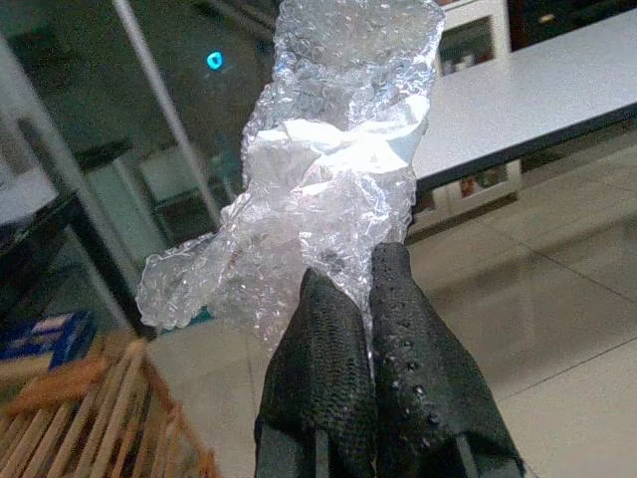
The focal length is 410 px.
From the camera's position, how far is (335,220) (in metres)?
0.10

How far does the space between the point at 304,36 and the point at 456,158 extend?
48.1 cm

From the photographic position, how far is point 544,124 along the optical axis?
0.59 m

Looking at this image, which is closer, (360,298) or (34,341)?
(360,298)

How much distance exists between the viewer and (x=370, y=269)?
3.42 inches

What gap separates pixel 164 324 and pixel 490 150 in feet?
1.76

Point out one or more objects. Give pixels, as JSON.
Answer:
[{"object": "crumpled clear bubble-wrap sheet", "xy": [318, 169]}]

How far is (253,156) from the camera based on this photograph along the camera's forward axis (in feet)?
0.42

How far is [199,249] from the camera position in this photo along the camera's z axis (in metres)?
0.13

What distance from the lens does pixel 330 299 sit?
0.07 meters

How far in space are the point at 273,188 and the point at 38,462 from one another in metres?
0.76

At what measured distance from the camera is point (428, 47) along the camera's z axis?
128 mm

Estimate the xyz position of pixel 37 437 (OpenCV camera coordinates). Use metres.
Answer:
(-0.485, 0.345, 0.690)

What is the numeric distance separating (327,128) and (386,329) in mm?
78

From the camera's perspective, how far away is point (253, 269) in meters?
0.12

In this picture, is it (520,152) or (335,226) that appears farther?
(520,152)

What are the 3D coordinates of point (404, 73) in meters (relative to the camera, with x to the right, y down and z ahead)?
(0.026, -0.051, 0.125)

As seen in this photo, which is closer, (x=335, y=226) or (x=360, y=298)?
(x=360, y=298)
